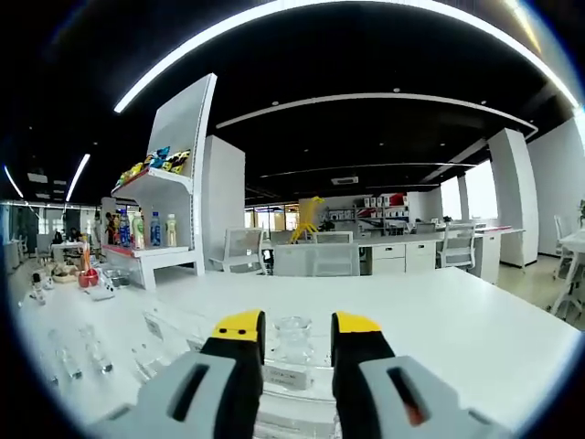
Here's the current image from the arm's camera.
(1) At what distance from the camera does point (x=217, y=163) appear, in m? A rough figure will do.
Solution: 2.93 meters
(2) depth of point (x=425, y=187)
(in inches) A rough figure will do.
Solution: 196 inches
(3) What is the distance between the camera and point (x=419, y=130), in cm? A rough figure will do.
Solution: 289 centimeters
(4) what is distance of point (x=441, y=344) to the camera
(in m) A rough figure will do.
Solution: 0.24 meters
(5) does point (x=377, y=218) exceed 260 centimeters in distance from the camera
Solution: Yes
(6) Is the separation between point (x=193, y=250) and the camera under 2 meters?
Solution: Yes
